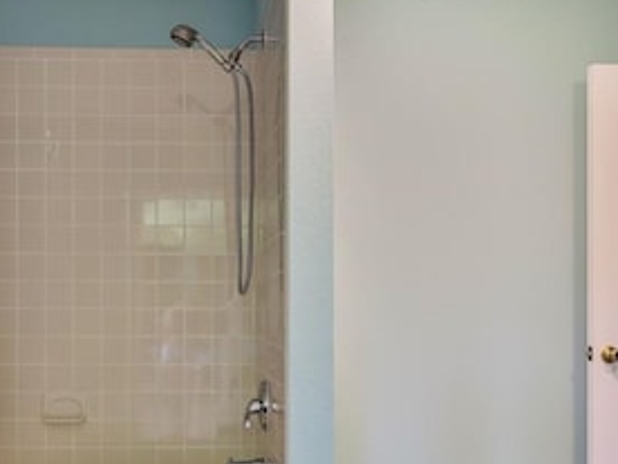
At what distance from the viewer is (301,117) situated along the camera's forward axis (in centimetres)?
196

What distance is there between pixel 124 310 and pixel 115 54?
103 centimetres

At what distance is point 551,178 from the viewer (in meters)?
3.06

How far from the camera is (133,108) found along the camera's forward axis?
281 centimetres

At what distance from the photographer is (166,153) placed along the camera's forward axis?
2.83 metres

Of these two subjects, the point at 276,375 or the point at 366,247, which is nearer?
the point at 276,375

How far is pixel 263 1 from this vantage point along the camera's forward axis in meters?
2.62

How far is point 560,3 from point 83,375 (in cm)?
245

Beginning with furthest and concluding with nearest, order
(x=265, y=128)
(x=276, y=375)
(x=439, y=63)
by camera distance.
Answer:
(x=439, y=63) → (x=265, y=128) → (x=276, y=375)

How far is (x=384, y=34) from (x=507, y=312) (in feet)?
4.03

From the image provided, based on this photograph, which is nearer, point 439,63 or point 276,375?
point 276,375

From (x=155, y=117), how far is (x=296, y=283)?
1231mm

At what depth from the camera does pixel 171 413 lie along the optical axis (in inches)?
107

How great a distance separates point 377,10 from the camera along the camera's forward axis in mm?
2995

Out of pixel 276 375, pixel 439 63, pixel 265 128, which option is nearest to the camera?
pixel 276 375

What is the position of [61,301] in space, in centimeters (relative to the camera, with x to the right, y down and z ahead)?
(-99, 28, 269)

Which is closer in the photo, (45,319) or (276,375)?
(276,375)

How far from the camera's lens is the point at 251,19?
292cm

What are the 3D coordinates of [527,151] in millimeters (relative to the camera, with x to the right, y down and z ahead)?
(860, -312, 3053)

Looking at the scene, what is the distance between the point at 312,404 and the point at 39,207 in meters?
1.47

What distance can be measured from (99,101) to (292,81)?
45.2 inches

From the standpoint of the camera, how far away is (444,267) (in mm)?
2951

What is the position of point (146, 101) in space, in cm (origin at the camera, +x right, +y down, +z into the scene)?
(-66, -52, 282)
